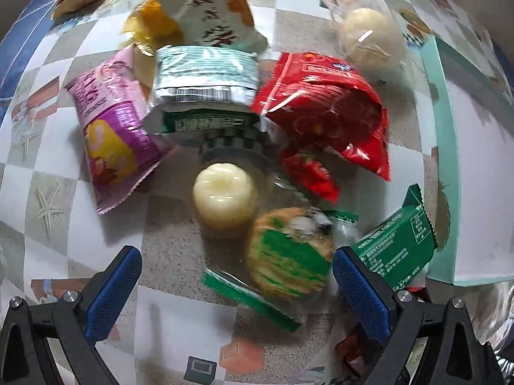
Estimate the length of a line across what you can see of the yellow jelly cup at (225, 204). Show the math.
Actual span: about 3.4 cm
Edges: (224, 163), (226, 231)
Apparent span = sqrt((226 - 224)^2 + (231 - 163)^2) = 68 px
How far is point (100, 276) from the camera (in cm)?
7.7
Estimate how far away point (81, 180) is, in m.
0.142
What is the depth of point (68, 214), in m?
0.138
